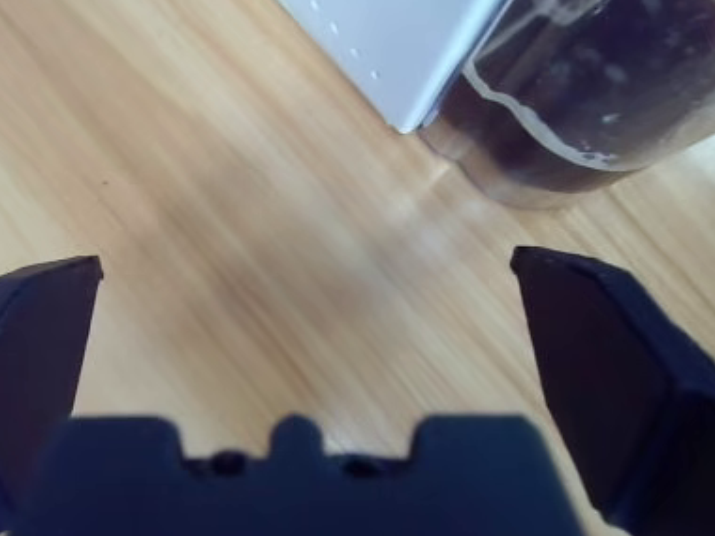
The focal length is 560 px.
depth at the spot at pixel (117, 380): 7.9 inches.
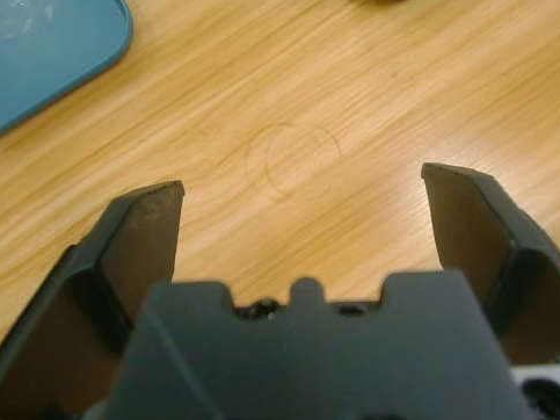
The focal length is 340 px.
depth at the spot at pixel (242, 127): 10.5 inches.
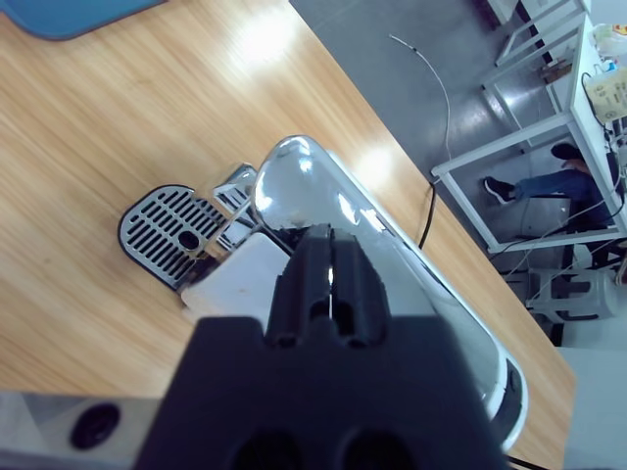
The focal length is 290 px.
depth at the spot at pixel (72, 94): 10.1 inches.
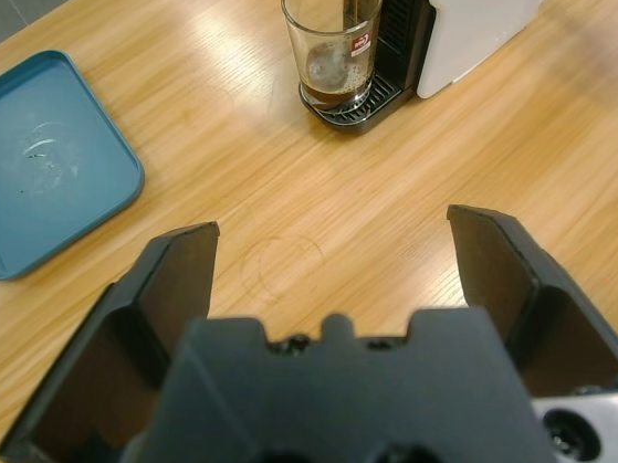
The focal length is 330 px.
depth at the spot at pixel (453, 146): 12.4 inches.
